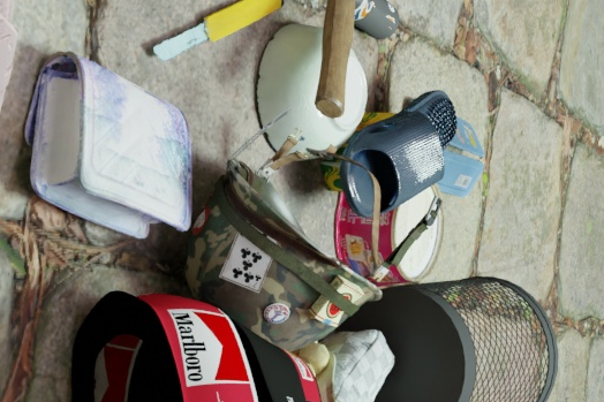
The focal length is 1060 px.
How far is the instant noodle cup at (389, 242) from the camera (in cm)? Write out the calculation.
Opposite edges: (334, 235), (442, 235)
Real size ≈ 13.8 cm
Size in pixels = 442 − 334 = 108 px
Depth = focal length × real size / size in pixels = 1060 × 13.8 / 108 = 135.4 cm
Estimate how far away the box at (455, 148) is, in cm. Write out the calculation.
Opposite edges: (427, 92), (467, 194)
Real size ≈ 15.5 cm
Size in pixels = √((467 − 427)² + (194 − 92)²) = 110 px
Depth = focal length × real size / size in pixels = 1060 × 15.5 / 110 = 149.4 cm
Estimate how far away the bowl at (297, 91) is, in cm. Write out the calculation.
Opposite edges: (310, 25), (310, 149)
Real size ≈ 13.8 cm
Size in pixels = 149 − 25 = 124 px
Depth = focal length × real size / size in pixels = 1060 × 13.8 / 124 = 118.0 cm
